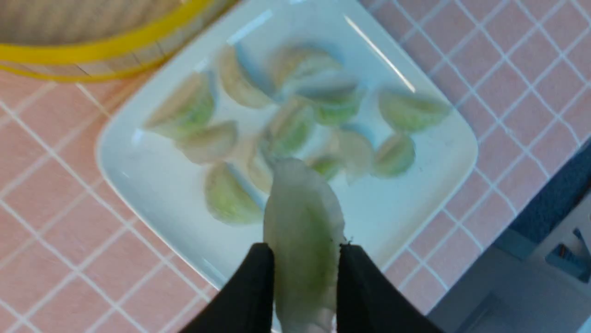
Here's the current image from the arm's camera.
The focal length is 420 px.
the plate at [415, 198] camera range = 35.4 cm
camera depth of the point at [345, 295] = 9.5 cm
the point at [47, 168] camera distance = 29.8 cm
